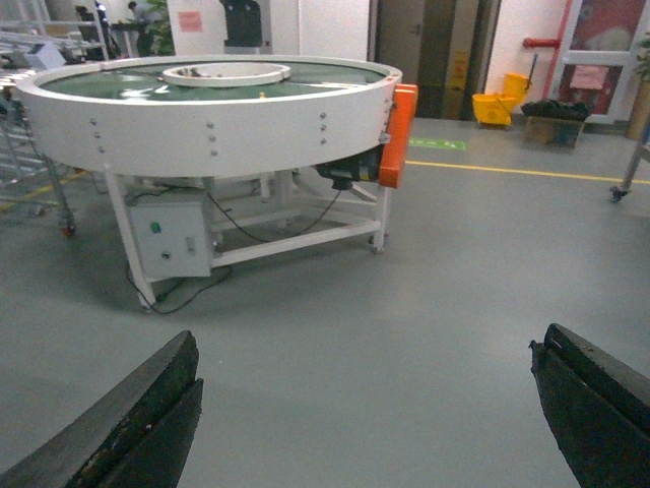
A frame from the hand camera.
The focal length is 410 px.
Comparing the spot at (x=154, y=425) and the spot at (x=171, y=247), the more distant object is the spot at (x=171, y=247).
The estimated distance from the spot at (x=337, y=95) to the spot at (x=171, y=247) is 3 ft.
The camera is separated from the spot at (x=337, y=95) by 5 ft.
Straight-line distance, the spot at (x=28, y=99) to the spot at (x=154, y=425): 6 ft.
